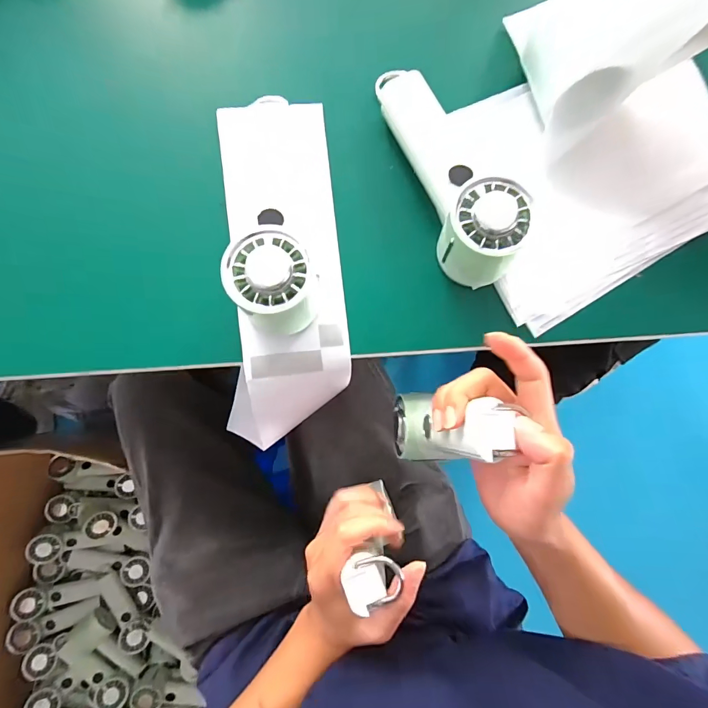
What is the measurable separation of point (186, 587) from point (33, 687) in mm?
723

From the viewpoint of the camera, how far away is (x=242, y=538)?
465 mm

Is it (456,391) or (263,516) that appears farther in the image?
(263,516)

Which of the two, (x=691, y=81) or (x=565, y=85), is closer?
(x=565, y=85)

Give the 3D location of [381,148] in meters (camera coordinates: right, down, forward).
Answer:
(0.025, -0.184, 0.346)

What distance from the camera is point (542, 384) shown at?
25.0cm

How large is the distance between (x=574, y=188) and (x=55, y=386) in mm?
1119

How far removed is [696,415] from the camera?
1.192 metres

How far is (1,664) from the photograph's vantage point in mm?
741

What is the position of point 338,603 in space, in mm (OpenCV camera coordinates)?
(-11, 185, 276)

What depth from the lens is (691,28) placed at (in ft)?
0.870

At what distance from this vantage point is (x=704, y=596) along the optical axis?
4.742ft

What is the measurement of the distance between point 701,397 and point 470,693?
1.323 metres

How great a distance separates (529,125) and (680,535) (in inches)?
72.24

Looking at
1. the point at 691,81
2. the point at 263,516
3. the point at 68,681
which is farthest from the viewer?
the point at 68,681

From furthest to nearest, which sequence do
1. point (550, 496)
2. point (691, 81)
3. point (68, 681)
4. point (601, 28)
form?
1. point (68, 681)
2. point (691, 81)
3. point (601, 28)
4. point (550, 496)

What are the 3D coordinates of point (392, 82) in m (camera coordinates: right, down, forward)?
(0.031, -0.220, 0.314)

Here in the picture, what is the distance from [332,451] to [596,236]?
34.2cm

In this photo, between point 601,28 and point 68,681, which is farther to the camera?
point 68,681

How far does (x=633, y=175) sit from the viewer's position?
1.113 feet

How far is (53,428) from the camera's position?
99.1 centimetres

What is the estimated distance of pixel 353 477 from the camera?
1.434 ft

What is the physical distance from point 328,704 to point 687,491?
1.654 m
